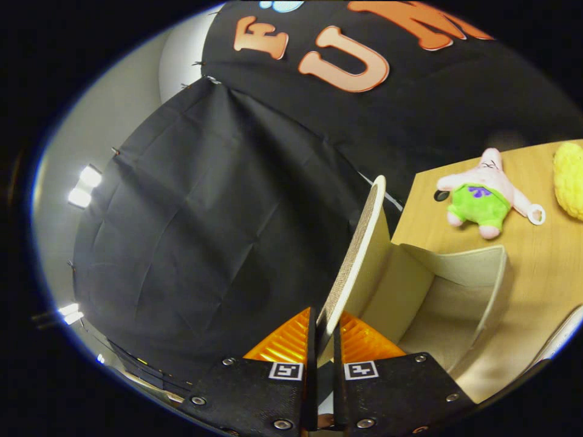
Relative to the camera, the box at [452, 291] sits at a depth of 0.28 metres.
The actual distance between the box at [452, 291] and the plush at [480, 193] is close to 0.24 metres.
The Euclidean distance from pixel [212, 244] to pixel [217, 287] measures 0.22 metres.
The z-distance from the camera to the plush at [480, 193] is 0.26 metres.
From pixel [266, 94] to pixel [395, 103] it is 0.59 metres.
